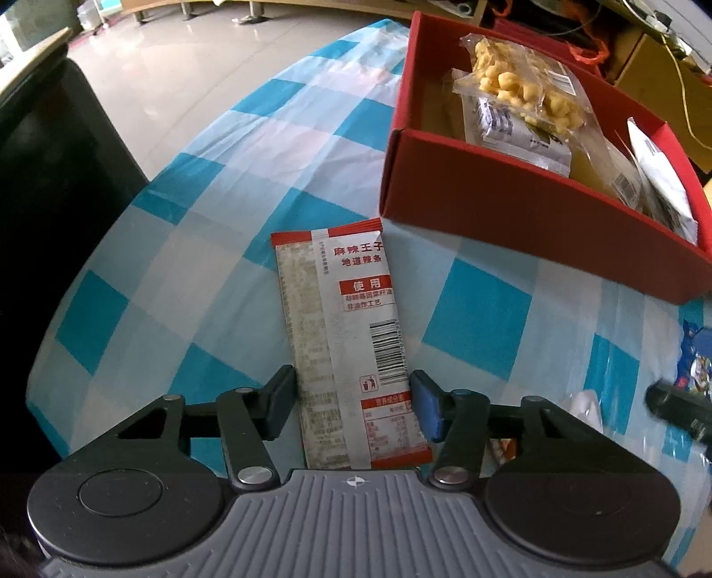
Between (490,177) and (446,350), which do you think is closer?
(490,177)

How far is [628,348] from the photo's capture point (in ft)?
0.586

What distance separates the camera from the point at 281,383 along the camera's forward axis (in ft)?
0.430

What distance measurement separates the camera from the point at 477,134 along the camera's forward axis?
169 mm

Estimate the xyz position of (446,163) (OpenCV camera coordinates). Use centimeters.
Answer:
(4.3, -6.5, 14.3)

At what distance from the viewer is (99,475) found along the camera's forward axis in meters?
0.048

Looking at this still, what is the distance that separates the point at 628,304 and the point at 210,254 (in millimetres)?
296

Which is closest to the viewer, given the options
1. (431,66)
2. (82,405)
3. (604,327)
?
(82,405)

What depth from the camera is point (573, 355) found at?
0.176 m

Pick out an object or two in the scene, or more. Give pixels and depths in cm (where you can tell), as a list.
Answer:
- red box (511, 209): 16.0 cm
- blue packet (698, 360)
- long red-and-white snack packet (347, 338): 16.7 cm
- dark cabinet (53, 178)

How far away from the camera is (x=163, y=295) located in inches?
7.01

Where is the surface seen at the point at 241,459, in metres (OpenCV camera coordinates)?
(-0.026, 0.036, 0.067)

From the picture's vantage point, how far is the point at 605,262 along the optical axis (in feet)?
0.581

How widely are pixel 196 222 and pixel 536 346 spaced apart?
8.87 inches

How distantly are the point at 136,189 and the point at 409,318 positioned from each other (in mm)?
232

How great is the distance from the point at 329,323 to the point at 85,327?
0.554ft

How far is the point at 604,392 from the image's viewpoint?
16.8 centimetres

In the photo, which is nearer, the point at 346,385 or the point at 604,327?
the point at 346,385
